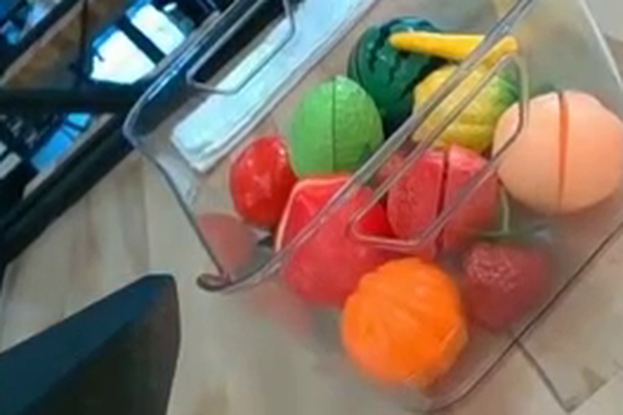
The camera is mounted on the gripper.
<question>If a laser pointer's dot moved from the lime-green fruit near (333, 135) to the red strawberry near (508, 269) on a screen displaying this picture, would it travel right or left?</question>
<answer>right</answer>
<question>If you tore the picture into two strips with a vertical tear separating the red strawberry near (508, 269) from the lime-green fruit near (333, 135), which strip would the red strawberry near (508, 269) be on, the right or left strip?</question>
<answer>right</answer>
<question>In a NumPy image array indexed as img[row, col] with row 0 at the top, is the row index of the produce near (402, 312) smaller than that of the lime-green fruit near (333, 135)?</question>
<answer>no</answer>
